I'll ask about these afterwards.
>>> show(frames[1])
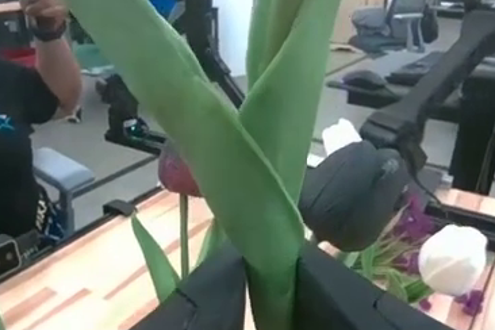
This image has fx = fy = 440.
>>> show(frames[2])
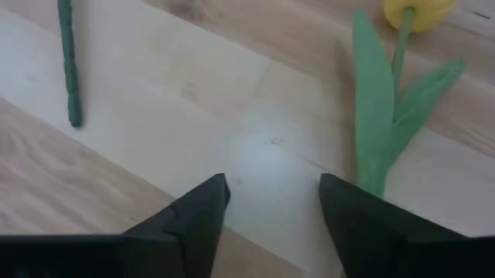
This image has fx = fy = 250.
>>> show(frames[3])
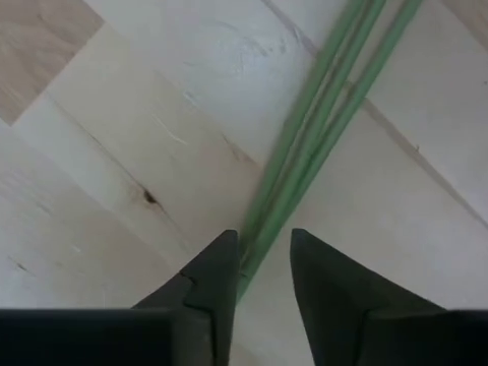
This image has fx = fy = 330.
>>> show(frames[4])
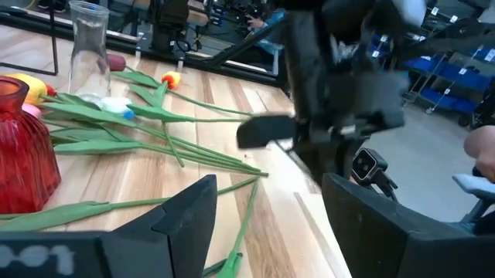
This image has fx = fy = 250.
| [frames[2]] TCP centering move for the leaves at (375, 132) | 39 mm right, then 24 mm up |
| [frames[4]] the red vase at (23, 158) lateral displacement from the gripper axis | 188 mm left |
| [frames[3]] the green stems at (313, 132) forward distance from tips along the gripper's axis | 20 mm |
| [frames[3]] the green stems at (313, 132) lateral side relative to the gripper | right |
